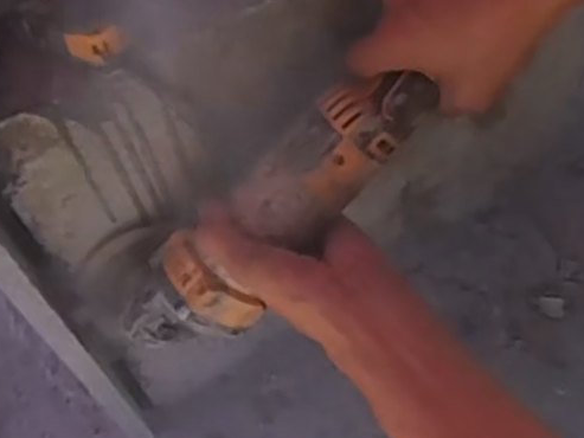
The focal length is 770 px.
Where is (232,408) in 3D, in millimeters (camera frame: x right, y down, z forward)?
(-56, 183, 733)

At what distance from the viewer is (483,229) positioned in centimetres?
81.4

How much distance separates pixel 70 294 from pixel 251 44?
22.8cm

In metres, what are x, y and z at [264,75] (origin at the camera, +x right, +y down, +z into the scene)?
(-0.017, -0.096, 0.540)

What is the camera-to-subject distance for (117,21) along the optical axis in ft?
1.599

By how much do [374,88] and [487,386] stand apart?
202 mm

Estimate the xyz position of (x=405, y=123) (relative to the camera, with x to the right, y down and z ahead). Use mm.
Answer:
(73, -60, 493)

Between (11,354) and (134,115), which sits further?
(11,354)

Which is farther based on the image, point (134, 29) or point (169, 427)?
point (169, 427)

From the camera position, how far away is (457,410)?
40.3 centimetres

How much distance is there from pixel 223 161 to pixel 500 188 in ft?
1.185

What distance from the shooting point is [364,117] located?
1.609ft

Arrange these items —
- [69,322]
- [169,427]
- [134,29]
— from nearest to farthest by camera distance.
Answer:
[134,29], [69,322], [169,427]

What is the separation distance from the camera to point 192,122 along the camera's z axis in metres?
0.544

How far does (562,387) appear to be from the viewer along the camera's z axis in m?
0.695

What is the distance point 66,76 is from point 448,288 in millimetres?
440

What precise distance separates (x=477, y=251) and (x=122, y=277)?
381 mm

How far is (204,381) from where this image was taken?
760 mm

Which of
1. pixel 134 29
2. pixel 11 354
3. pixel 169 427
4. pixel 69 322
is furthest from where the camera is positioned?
pixel 11 354

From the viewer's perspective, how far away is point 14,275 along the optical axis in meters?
0.508

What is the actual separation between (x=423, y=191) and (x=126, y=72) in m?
0.353

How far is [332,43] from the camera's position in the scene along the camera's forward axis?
540 mm

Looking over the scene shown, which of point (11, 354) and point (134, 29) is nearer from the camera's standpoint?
point (134, 29)
